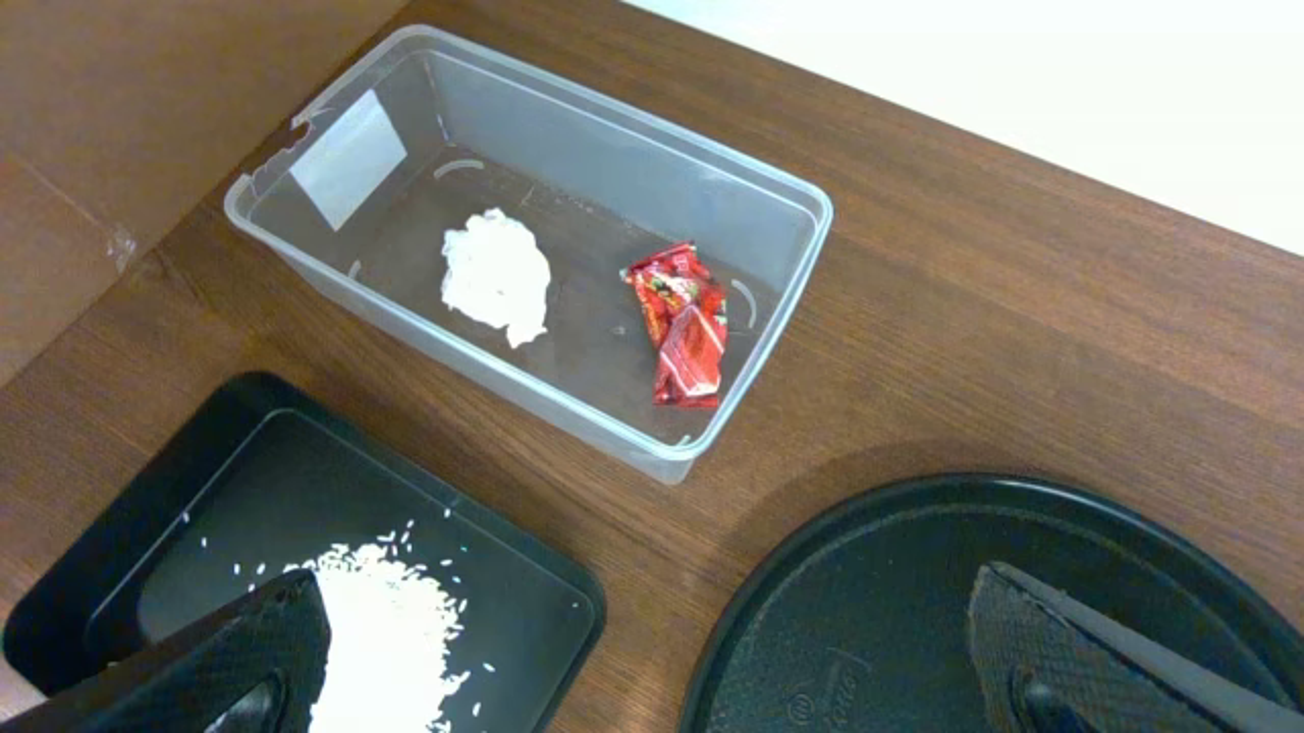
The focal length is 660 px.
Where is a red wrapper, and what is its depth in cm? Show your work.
Location: (677, 288)
Edge pixels: (664, 251), (705, 407)
Size in the image = √((705 - 664)² + (407 - 251)²) = 161 px
Actual size ≈ 10.9 cm
Distance from the camera = focal length × actual size / size in the image = 660 × 10.9 / 161 = 44.7 cm
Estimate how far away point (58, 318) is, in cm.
44.4
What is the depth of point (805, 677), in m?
0.357
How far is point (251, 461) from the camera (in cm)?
40.7
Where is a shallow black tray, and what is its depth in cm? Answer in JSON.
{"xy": [269, 485], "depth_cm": 40.0}
